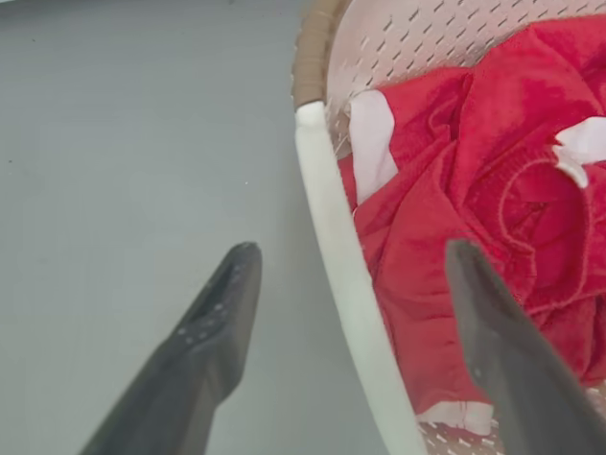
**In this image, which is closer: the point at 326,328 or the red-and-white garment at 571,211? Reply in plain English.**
Out of the point at 326,328 and the red-and-white garment at 571,211, closest to the camera is the red-and-white garment at 571,211.

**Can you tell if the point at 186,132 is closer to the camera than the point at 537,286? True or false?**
False.

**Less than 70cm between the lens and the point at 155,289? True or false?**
True.

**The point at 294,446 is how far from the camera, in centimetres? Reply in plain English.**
Measured from the camera, the point at 294,446 is 29.8cm away.

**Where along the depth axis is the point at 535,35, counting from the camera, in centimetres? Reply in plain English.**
The point at 535,35 lies at roughly 24.1cm from the camera.

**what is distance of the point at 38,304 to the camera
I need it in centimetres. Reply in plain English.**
The point at 38,304 sits 31.6cm from the camera.

